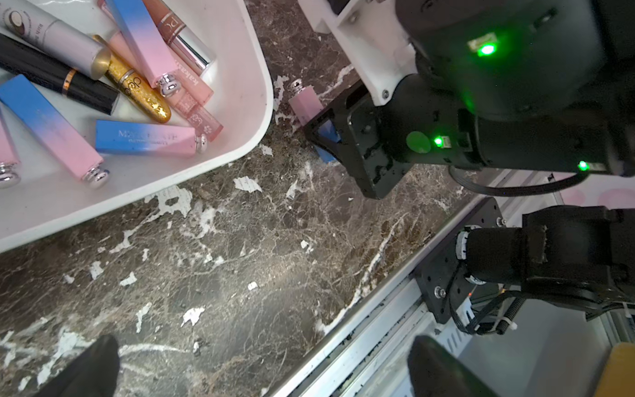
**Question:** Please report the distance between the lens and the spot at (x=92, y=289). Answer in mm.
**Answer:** 193

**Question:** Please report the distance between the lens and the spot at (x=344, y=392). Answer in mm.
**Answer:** 318

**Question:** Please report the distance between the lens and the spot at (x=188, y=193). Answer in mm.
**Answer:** 239

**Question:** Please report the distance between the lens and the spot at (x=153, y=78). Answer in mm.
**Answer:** 194

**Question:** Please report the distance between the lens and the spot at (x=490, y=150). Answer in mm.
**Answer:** 177

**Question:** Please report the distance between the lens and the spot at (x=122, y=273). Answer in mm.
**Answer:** 205

